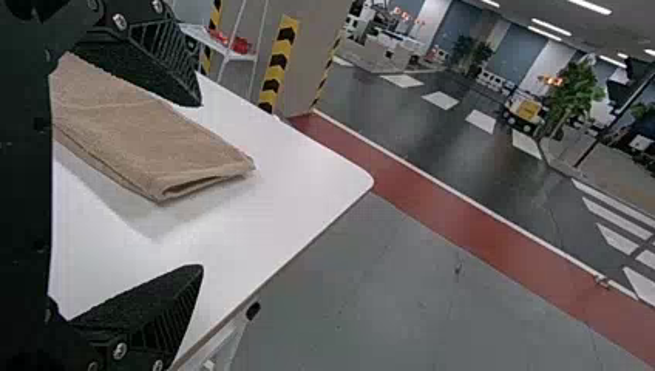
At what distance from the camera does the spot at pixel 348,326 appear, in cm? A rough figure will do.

It's roughly 135 centimetres from the lens.

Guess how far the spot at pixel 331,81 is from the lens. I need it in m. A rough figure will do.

It's about 4.90 metres away.

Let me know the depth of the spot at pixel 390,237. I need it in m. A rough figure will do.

It's about 2.01 metres away.

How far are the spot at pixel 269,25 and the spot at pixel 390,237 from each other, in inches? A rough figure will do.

66 inches or so.

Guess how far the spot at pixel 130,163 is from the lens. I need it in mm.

It's about 366 millimetres away.

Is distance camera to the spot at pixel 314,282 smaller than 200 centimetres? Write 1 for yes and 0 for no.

1

